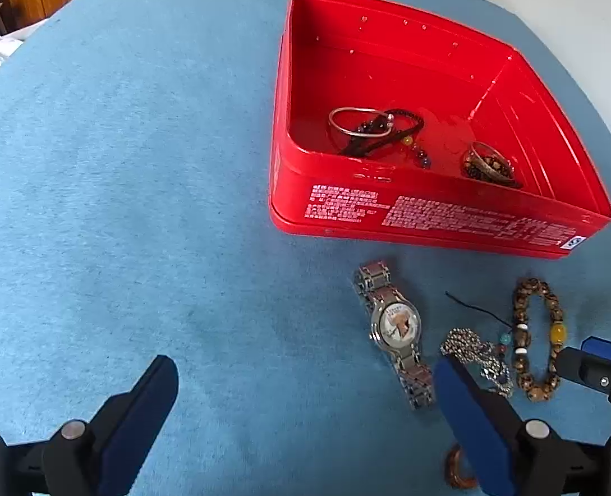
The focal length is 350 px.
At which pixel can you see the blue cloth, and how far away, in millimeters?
(109, 180), 195 millimeters

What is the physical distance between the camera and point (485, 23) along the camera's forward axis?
515mm

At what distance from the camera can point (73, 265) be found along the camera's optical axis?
16.4 cm

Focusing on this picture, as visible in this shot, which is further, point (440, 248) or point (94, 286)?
point (440, 248)

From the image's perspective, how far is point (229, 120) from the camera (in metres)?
0.235

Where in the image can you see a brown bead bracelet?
[533,338]

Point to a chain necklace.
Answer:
(471, 349)

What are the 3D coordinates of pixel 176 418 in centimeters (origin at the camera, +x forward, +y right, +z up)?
(13.9, -6.1, -7.9)

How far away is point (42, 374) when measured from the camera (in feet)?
0.435

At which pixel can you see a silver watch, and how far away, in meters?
(394, 329), 0.173 meters

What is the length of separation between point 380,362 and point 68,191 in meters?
0.219

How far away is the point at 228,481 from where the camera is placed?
13.0 centimetres

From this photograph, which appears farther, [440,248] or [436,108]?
[436,108]

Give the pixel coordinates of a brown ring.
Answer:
(453,472)

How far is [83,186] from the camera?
0.623 feet

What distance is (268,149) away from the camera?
0.226 m

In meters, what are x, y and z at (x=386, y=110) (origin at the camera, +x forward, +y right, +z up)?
(0.268, 0.068, 0.116)

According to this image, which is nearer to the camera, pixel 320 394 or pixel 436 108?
pixel 320 394

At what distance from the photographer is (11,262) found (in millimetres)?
156

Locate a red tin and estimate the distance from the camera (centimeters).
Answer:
(428, 223), 18.9 centimeters

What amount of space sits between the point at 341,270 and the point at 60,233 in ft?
0.566

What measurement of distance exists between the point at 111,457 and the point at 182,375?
0.093 m

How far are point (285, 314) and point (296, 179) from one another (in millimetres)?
68
